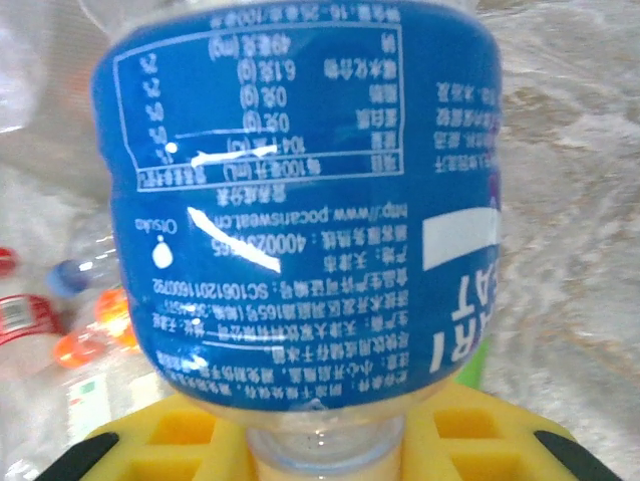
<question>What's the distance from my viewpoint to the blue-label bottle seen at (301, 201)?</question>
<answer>48 mm</answer>
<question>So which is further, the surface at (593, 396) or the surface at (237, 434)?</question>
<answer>the surface at (593, 396)</answer>
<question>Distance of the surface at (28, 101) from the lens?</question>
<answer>213 mm</answer>
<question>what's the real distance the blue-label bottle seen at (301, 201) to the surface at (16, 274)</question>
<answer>497 mm</answer>
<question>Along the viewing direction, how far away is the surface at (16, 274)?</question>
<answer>421 mm</answer>
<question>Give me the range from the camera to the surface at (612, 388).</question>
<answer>225 mm</answer>
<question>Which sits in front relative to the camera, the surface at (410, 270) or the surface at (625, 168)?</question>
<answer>the surface at (410, 270)</answer>
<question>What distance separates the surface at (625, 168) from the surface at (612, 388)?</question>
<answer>144 mm</answer>
